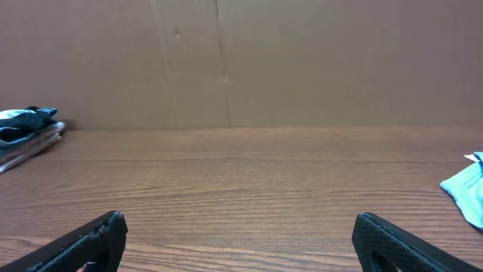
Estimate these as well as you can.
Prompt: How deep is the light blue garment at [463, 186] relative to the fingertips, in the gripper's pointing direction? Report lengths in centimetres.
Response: About 22.3 centimeters

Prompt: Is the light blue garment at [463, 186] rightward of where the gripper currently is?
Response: Yep

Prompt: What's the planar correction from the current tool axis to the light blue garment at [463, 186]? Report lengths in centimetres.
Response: 32.7 centimeters right, 14.4 centimeters down

